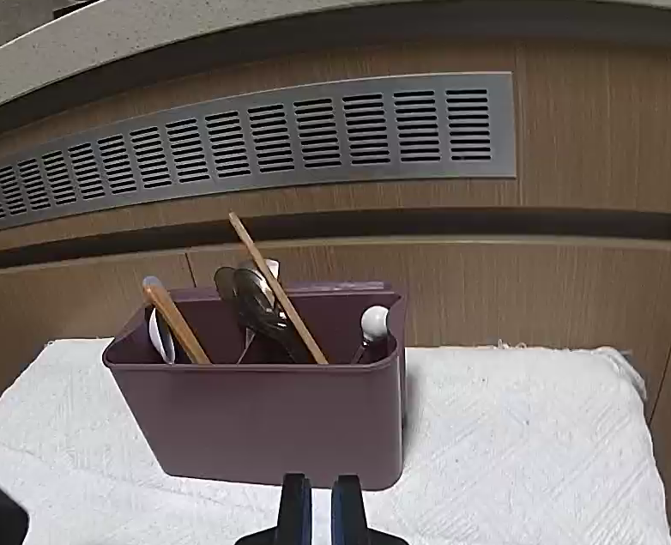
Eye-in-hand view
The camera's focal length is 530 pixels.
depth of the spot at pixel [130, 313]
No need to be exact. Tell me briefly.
Estimated at 518 millimetres.

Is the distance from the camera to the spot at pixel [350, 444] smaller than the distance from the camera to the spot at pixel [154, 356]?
Yes

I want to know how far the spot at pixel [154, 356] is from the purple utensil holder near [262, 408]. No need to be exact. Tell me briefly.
approx 104 millimetres

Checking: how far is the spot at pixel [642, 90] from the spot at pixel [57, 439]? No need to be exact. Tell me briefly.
They're about 541 millimetres apart.

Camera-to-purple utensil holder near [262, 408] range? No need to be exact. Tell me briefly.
Somewhere near 295 millimetres.

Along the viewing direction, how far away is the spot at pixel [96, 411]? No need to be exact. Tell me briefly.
Approximately 426 millimetres.

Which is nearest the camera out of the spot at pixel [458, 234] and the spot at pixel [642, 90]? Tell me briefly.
The spot at pixel [642, 90] is closest.

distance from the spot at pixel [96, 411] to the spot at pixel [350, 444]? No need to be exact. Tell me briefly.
257 millimetres or so.

